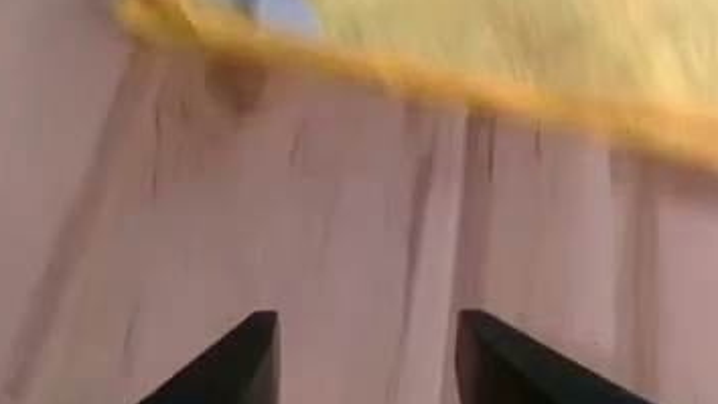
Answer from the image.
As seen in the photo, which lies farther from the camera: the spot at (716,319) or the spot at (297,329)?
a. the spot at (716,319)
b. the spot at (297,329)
a

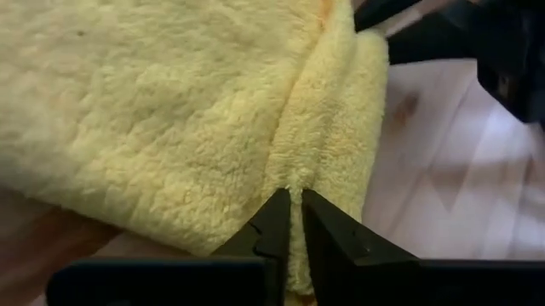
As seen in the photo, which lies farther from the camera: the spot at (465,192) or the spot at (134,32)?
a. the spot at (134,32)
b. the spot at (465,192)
b

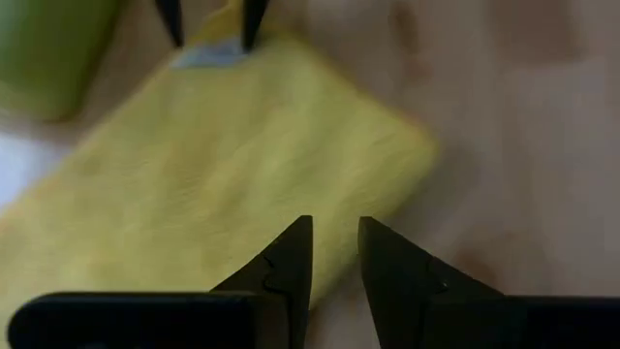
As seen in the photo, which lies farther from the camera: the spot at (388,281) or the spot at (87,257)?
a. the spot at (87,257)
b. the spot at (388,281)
a

